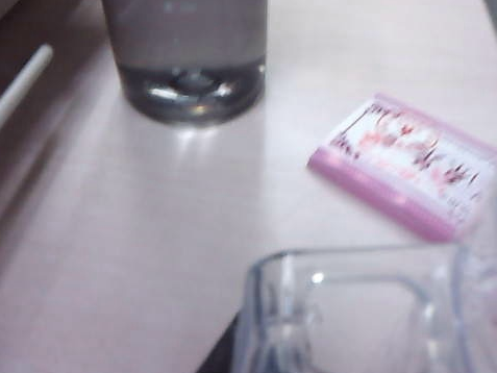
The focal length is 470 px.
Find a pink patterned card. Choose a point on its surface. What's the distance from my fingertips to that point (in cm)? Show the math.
Where the fingertips would meet: at (259, 321), depth ≈ 9.5 cm
Pink patterned card: at (412, 166), depth ≈ 20.4 cm
Ahead = object depth - fingertip depth = 20.4 - 9.5 = 10.9 cm
Right of the fingertips ≈ 5.5 cm
Down from the fingertips ≈ -2.3 cm
Distance = sqrt(ahead^2 + right^2 + down^2) = sqrt(10.9^2 + 5.5^2 + (-2.3)^2) = 12.4 cm
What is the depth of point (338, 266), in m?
0.172
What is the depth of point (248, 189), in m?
0.197
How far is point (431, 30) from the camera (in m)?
0.297
